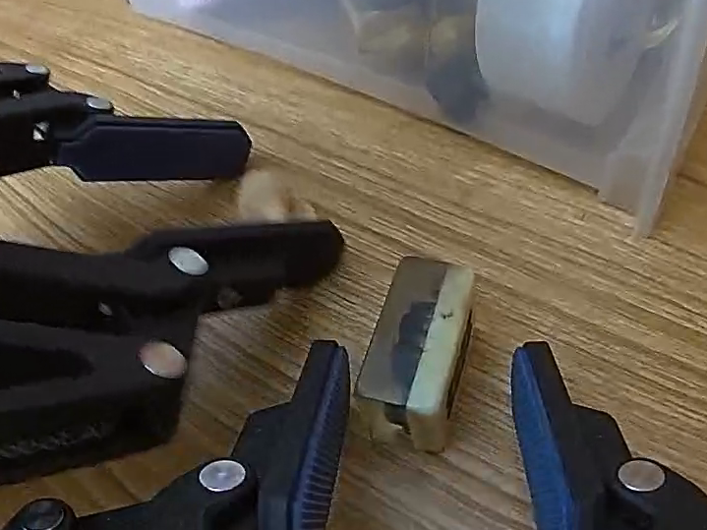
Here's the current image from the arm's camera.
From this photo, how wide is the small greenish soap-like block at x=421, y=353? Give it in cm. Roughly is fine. 2 centimetres
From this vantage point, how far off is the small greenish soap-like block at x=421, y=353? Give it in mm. 113 millimetres
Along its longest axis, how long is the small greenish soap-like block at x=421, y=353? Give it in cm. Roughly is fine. 4 centimetres
